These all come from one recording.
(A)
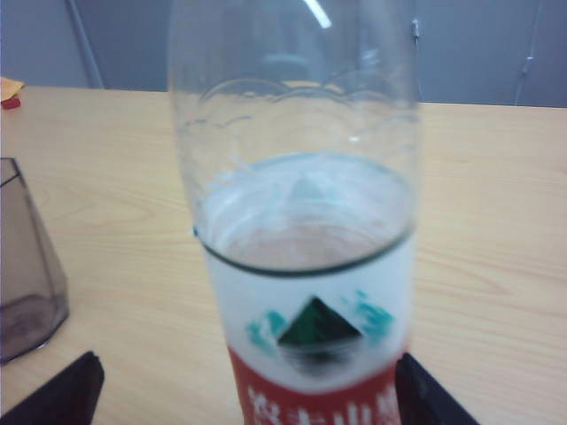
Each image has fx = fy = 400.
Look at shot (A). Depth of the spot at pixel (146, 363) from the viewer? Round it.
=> ~23 centimeters.
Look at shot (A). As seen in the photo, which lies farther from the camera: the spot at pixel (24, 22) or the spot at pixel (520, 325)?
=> The spot at pixel (24, 22).
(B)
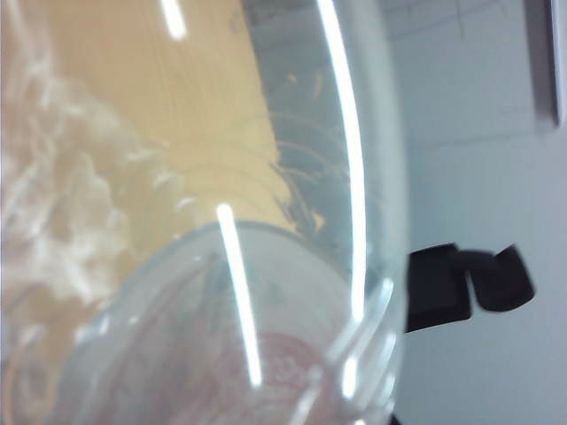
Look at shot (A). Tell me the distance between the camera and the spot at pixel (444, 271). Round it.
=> ~27 centimeters.
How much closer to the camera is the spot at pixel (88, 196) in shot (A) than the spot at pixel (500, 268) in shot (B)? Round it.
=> 76 centimeters.
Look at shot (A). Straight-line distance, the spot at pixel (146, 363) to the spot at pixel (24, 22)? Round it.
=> ~228 centimeters.
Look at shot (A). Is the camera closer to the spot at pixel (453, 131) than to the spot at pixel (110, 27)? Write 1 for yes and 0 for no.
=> 1
